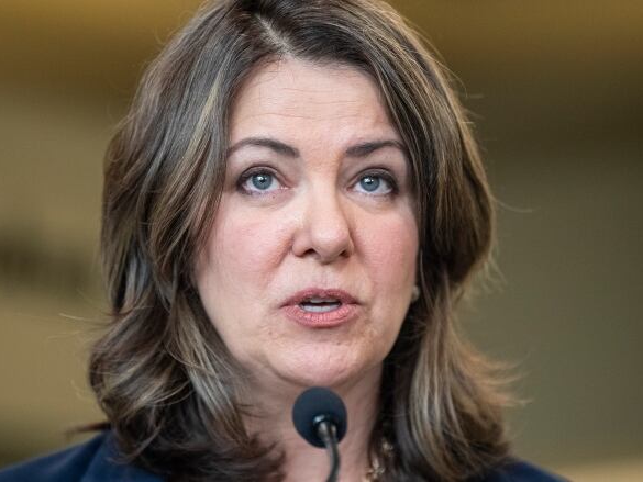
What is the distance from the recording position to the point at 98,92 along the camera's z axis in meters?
16.1

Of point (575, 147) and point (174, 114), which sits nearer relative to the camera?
point (174, 114)

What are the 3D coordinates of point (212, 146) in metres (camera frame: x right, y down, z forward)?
(-0.15, -0.13, 4.45)

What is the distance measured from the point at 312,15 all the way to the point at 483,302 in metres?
13.2

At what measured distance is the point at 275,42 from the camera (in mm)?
4578

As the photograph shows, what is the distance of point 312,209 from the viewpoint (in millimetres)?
4340

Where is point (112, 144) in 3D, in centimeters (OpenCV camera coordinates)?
(-32, -15, 490)

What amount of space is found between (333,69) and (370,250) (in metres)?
0.29

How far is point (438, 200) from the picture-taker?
184 inches

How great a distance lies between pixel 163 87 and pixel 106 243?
28 centimetres

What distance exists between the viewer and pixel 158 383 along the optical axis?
4.64 m

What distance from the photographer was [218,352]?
4605 mm

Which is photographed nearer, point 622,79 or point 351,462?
point 351,462

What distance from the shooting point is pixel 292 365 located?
14.4 feet

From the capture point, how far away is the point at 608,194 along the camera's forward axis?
17244 mm

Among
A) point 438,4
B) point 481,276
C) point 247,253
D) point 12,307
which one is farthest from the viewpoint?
point 12,307

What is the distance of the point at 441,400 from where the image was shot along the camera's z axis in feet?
16.1

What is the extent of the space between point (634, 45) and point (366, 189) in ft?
34.4

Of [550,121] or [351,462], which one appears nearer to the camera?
[351,462]

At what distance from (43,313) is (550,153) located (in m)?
3.01

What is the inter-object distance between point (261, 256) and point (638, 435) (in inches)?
493

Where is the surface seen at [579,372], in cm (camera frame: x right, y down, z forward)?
(138, 70, 1715)

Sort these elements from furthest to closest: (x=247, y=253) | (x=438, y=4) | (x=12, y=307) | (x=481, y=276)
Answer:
(x=12, y=307) → (x=438, y=4) → (x=481, y=276) → (x=247, y=253)
